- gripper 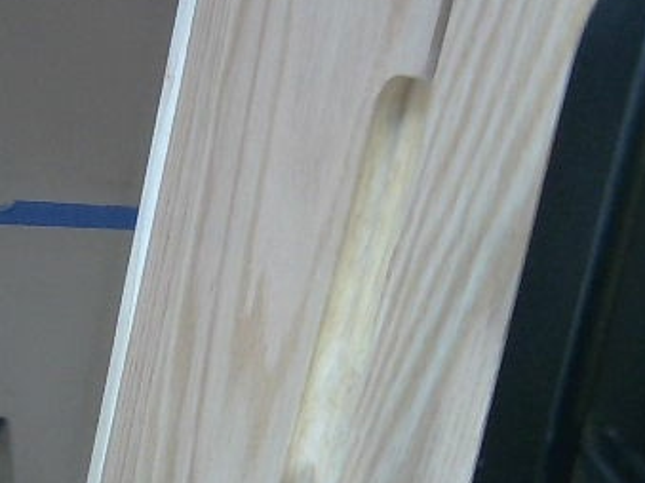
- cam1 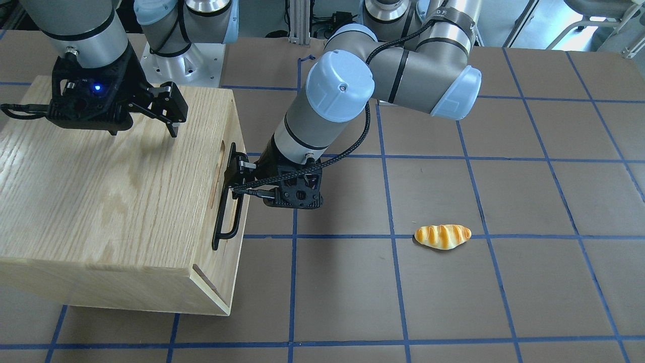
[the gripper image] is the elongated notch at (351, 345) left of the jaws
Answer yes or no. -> no
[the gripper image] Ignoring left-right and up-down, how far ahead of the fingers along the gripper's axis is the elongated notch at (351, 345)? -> roughly 0.068 m
